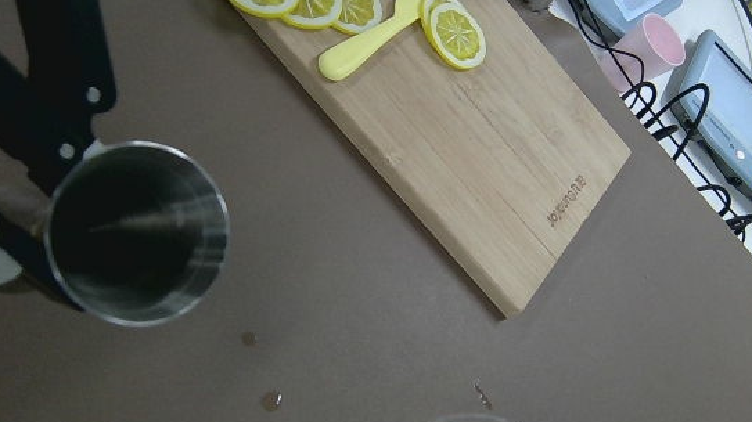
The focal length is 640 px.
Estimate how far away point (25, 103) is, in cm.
15.7
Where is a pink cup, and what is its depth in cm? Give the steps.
Position in the image: (652, 39)
Edge pixels: (626, 33), (656, 75)
Span in pixels = sqrt((656 - 626)^2 + (75 - 33)^2) = 52 px
Actual span: about 6.5 cm
Depth = focal length * actual span / span in pixels = 640 * 6.5 / 52 = 80.0 cm
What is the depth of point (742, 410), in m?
0.581
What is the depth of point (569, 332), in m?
0.500
